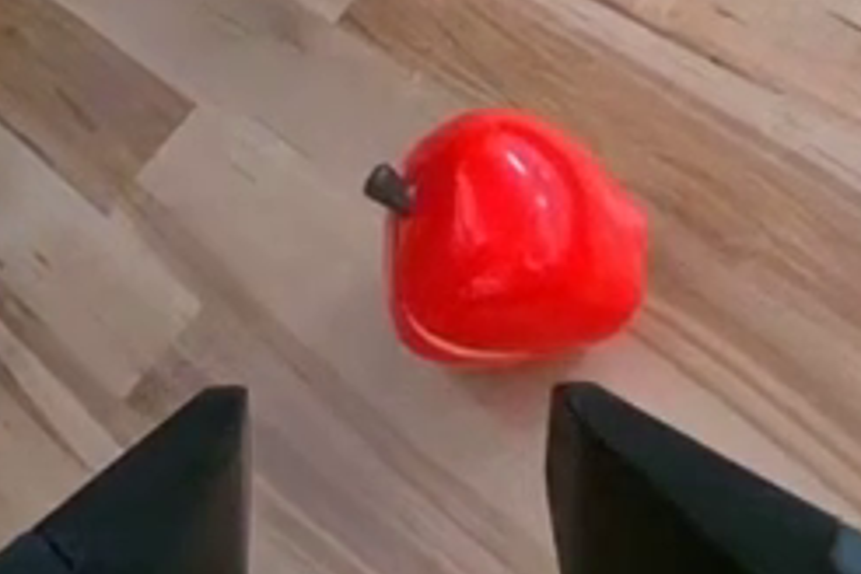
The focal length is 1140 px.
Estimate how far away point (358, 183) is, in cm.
31.7
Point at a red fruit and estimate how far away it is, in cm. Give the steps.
Location: (512, 243)
Endpoints: (486, 110), (541, 363)
Size in pixels = √((541 − 486)² + (363 − 110)²) = 259 px
Real size ≈ 5.7 cm
Depth = focal length × real size / size in pixels = 1140 × 5.7 / 259 = 25.1 cm
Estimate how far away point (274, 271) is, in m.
0.316
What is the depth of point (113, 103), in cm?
36.2
